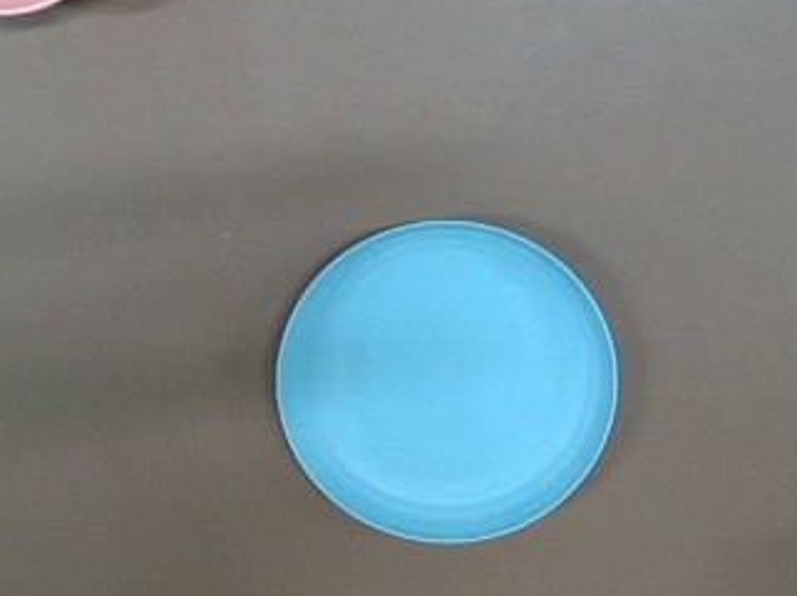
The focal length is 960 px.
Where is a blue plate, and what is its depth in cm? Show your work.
Position in the image: (450, 361)
Edges: (330, 265), (564, 498)
Apparent size = sqrt((564 - 330)**2 + (498 - 265)**2) = 330 px
Physical size ~ 20.2 cm
Distance from the camera = focal length * physical size / apparent size = 960 * 20.2 / 330 = 58.8 cm
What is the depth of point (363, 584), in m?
0.624
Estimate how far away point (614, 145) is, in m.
0.551
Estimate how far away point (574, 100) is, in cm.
54.6
